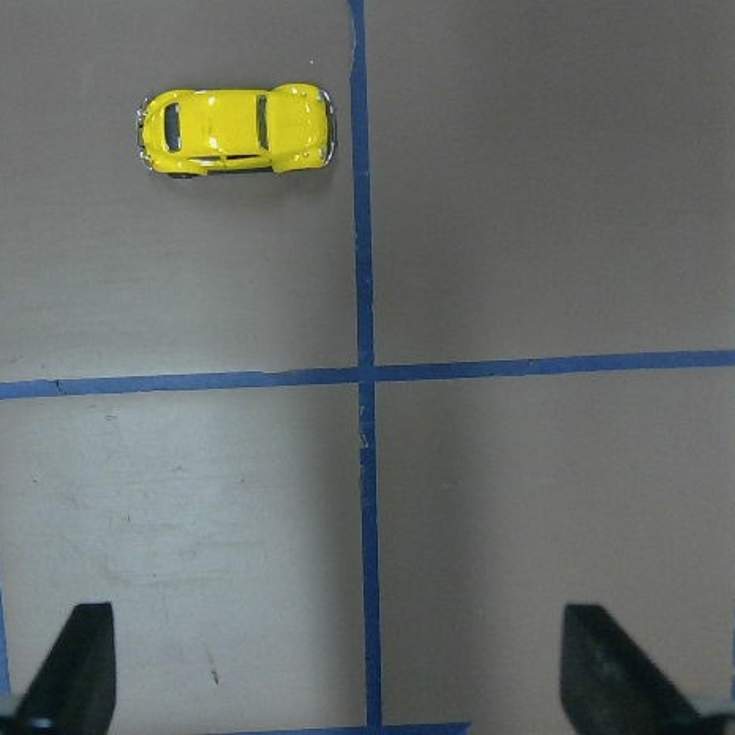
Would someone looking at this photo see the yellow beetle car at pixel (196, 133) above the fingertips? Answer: Yes.
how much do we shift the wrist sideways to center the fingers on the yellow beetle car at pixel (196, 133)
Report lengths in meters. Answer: It comes to 0.057 meters to the left.
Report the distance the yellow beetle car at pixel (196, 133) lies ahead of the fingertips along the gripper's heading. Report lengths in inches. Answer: About 10.4 inches, forward only.
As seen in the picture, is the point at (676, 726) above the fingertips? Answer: No.
